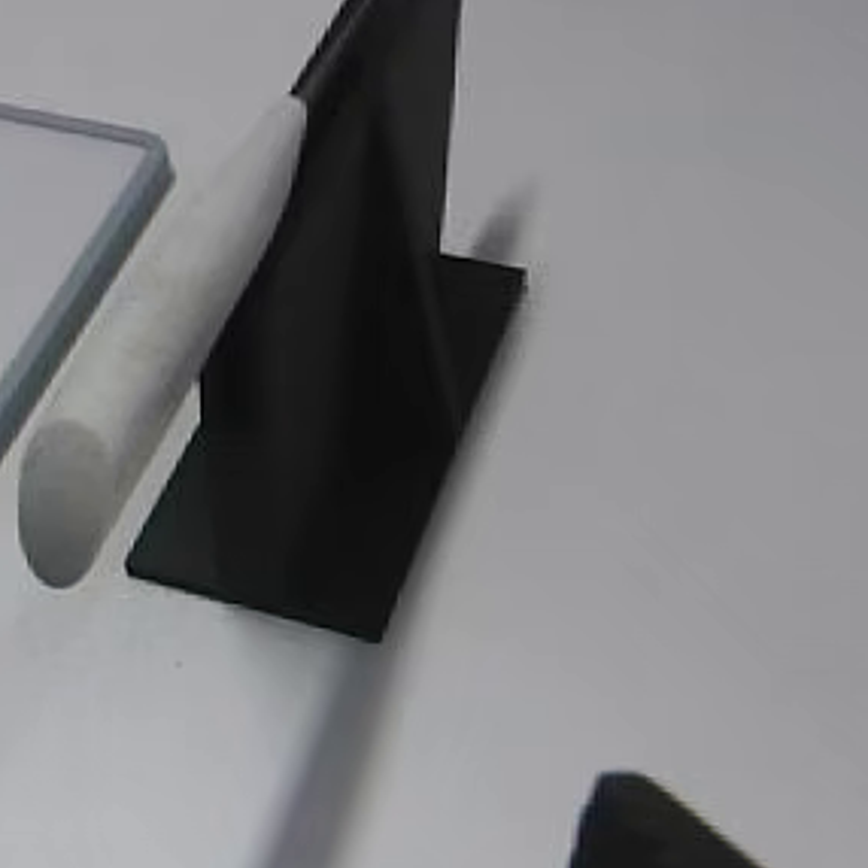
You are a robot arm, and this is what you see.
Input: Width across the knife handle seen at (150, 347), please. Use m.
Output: 0.022 metres.
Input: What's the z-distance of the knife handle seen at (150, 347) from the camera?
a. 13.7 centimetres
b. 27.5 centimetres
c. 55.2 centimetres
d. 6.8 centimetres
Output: b. 27.5 centimetres
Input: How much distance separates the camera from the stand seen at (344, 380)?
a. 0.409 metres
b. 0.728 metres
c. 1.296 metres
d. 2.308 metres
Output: a. 0.409 metres
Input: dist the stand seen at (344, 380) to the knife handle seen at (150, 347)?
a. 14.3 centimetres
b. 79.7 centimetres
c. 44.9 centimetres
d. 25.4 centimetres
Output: a. 14.3 centimetres
